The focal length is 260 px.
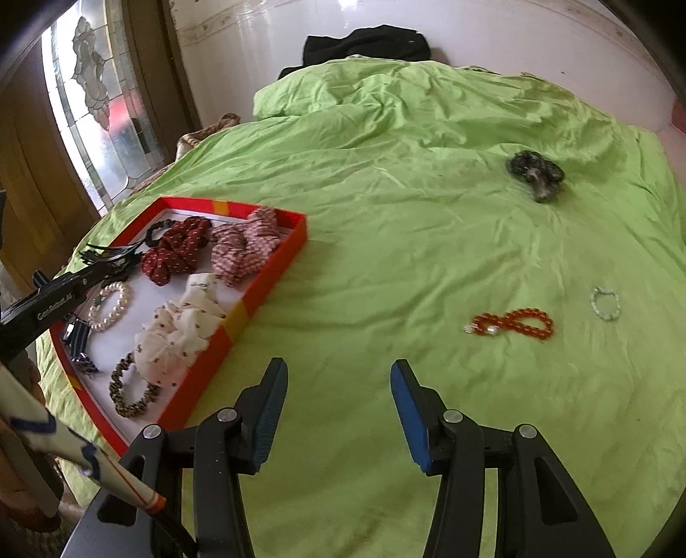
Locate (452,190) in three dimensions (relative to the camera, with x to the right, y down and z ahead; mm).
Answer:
(153, -141, 310)

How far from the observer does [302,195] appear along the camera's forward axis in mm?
331

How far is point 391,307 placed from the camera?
20.5 cm

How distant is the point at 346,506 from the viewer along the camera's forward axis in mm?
114

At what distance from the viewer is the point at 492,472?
0.114m

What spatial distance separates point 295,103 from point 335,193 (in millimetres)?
383

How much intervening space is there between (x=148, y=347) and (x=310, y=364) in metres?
0.119

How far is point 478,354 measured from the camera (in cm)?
17.2

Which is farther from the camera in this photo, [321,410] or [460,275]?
[460,275]

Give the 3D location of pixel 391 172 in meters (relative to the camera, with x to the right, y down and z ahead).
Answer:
(0.078, -0.182, 0.354)

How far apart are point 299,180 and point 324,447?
0.341m

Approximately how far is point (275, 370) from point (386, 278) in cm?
14.6

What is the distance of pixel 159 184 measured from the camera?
1.461 ft

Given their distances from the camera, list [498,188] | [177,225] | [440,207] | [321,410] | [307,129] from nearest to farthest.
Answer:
[321,410] < [177,225] < [440,207] < [498,188] < [307,129]

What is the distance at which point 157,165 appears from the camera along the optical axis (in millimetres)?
805

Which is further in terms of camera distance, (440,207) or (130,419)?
(440,207)

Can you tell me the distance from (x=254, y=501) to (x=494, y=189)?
0.439 metres

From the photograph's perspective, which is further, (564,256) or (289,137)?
(289,137)

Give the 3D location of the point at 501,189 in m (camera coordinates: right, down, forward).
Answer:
(0.241, -0.158, 0.312)

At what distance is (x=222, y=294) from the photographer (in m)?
0.220

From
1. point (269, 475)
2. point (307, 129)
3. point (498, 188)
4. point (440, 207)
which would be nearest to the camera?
point (269, 475)

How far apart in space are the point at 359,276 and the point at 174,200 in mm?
299

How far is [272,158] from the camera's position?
0.422 metres
